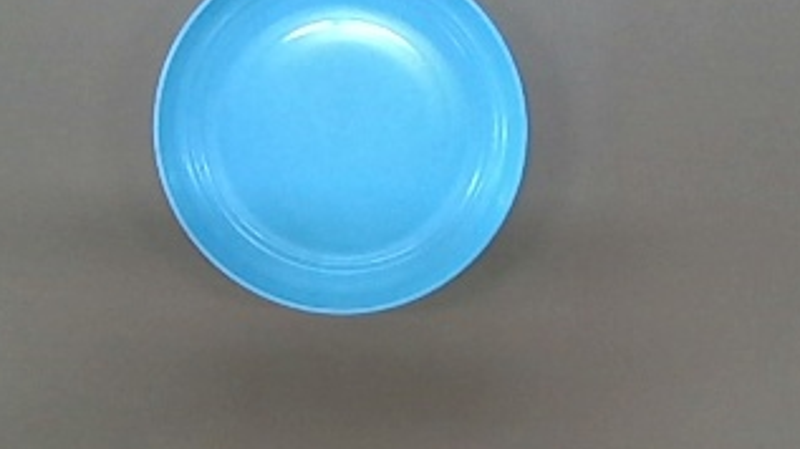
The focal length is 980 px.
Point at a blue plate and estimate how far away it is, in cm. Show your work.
Position in the image: (336, 99)
Endpoints: (155, 129), (526, 129)
Apparent size = 526 - 155 = 371 px
Physical size ~ 19.6 cm
Distance = focal length * physical size / apparent size = 980 * 19.6 / 371 = 51.8 cm
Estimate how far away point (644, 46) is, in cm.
53.7
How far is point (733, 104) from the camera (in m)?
0.544
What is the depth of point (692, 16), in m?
0.534
